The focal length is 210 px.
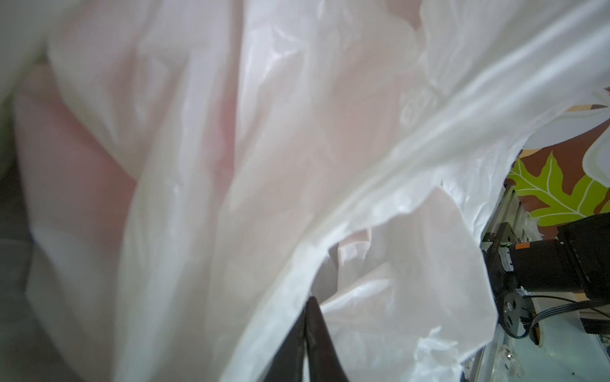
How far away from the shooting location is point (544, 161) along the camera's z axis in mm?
477

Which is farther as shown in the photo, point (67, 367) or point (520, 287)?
point (520, 287)

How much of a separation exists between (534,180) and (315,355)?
0.692m

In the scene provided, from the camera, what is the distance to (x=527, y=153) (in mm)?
495

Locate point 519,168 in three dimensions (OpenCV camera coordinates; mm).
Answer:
(519, -45, 513)

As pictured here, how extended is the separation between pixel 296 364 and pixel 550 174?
2.288 feet

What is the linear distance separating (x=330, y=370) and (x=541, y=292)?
1.377ft

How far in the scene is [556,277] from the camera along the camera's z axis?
273 mm

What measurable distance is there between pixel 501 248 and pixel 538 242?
4.0 centimetres

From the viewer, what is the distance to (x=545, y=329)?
33.2 centimetres

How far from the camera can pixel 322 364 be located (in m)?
0.061

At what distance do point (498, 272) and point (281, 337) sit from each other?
0.336 m

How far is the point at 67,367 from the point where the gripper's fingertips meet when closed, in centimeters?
9.0

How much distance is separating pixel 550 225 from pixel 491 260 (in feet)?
1.214

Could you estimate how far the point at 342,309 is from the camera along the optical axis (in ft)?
0.412

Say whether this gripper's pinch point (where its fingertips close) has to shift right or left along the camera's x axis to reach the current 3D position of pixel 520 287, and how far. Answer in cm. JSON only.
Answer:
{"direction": "right", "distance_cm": 30.4}

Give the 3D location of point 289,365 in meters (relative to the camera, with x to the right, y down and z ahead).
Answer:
(-0.004, 0.047, 0.061)

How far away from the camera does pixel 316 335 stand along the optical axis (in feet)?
0.232

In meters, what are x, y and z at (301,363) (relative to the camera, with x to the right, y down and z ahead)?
(0.000, 0.048, 0.062)

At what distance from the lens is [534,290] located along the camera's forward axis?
0.962ft

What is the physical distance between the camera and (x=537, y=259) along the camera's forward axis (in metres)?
0.287
